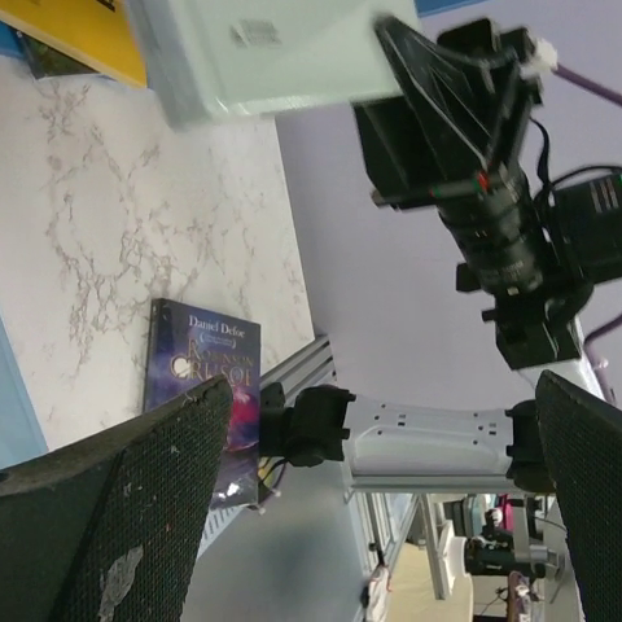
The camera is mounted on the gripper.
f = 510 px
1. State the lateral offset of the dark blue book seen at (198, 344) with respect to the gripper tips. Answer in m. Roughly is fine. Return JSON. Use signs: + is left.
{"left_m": 0.20}
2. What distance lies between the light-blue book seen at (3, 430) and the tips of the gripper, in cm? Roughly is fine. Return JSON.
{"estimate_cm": 36}
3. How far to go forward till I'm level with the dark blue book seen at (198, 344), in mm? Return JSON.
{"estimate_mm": 245}
